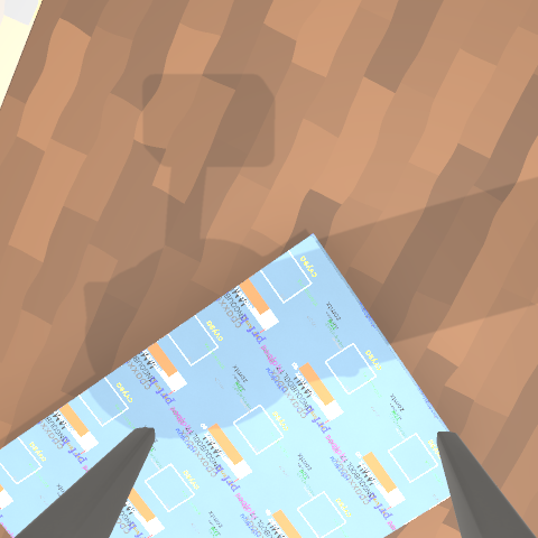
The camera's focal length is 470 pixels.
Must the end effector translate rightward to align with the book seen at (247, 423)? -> no
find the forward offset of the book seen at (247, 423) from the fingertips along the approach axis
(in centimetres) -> about 10.4 cm
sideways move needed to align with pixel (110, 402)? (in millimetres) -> 110 mm to the left
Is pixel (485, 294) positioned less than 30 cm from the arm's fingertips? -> yes
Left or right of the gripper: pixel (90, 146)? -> left
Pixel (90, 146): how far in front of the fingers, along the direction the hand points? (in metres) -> about 0.151 m
